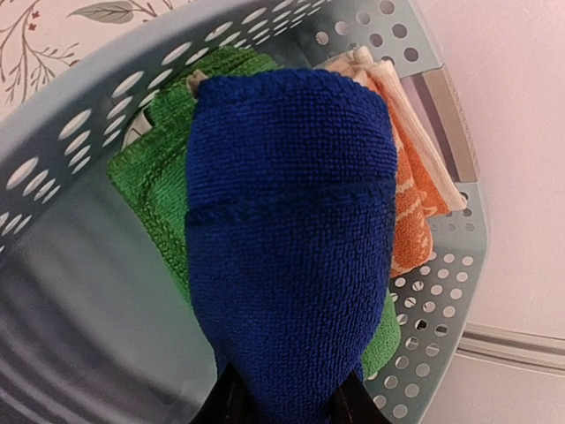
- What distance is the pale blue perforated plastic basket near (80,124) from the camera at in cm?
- Looks like 5.3 centimeters.
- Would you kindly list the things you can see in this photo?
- A blue towel, a green cloth, an orange cloth, a perforated basket, dark gripper tips, and a leaf-patterned surface are in view.
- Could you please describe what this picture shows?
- A dark gripper holds a folded blue towel above a grey-blue perforated basket containing green and orange cloths.
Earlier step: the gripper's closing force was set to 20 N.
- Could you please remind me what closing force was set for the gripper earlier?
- The gripper's closing force was set to 20 N.
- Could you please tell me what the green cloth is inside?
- The perforated plastic basket
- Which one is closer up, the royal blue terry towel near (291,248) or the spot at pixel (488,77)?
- It's the royal blue terry towel near (291,248).
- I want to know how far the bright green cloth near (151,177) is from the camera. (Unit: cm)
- It's about 8.2 centimeters away.
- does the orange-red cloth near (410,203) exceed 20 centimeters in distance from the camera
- Nope.
